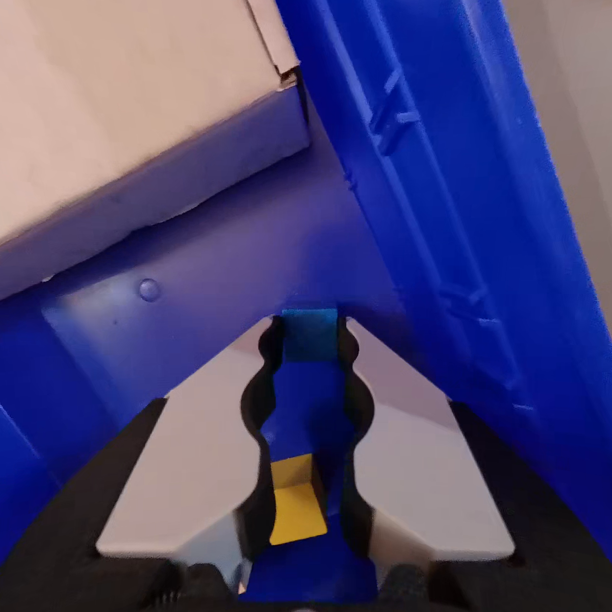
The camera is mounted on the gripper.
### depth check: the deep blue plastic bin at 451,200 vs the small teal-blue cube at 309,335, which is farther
small teal-blue cube

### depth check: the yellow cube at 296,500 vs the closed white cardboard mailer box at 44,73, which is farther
yellow cube

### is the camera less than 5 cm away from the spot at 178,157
No

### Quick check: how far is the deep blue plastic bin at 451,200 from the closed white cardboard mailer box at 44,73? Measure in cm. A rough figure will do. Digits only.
9

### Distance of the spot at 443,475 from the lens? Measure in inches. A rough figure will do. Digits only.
3

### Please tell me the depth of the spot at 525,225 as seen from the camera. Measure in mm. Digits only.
66

